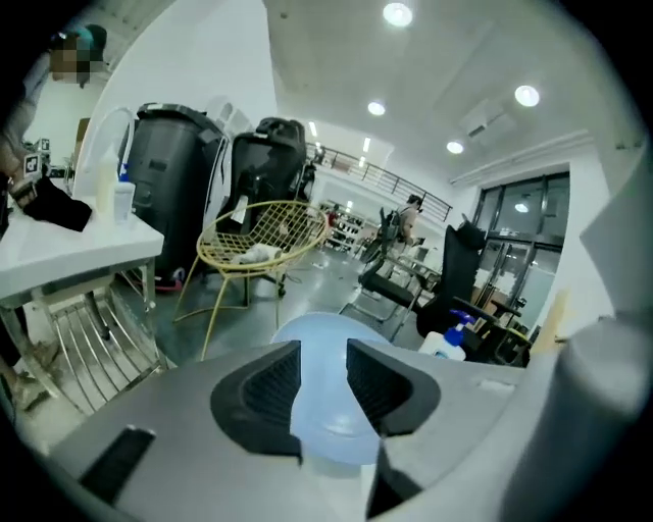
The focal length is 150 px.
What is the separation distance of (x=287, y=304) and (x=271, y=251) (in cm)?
70.2

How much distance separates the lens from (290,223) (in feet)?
2.57

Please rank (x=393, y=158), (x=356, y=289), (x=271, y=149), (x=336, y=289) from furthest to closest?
(x=393, y=158)
(x=356, y=289)
(x=336, y=289)
(x=271, y=149)

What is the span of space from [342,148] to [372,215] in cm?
282.1

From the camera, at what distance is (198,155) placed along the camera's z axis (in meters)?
0.61

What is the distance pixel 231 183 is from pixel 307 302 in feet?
3.62

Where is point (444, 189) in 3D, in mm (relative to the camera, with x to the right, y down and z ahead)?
(4509, -2790, 4613)

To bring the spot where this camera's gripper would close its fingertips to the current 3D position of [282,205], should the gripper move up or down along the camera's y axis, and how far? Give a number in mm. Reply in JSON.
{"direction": "up", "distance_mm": 377}

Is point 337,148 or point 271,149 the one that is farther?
point 337,148

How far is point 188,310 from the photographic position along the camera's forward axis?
0.68m

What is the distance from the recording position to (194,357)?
0.49 m

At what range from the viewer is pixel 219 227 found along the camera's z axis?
87.1cm

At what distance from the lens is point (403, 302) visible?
99.1cm

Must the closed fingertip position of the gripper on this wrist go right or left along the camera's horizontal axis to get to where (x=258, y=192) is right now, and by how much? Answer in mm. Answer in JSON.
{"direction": "left", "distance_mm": 408}

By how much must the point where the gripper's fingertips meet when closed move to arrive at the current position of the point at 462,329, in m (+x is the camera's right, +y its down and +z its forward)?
(0.226, 0.060, 0.087)

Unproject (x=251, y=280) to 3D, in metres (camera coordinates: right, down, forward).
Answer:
(-0.656, 0.161, 1.311)

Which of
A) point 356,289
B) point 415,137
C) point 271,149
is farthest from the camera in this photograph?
point 415,137

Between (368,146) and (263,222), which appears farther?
(368,146)

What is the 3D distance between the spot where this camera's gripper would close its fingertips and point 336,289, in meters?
1.83

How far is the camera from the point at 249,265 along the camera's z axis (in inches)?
16.29

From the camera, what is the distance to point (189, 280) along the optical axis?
35.40 inches

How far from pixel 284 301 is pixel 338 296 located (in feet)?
2.33

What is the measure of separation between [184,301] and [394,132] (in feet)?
21.70

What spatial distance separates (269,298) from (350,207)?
199.68 inches

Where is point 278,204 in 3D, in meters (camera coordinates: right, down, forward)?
(-0.260, -0.331, 0.816)

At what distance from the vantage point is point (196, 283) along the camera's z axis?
91.0cm
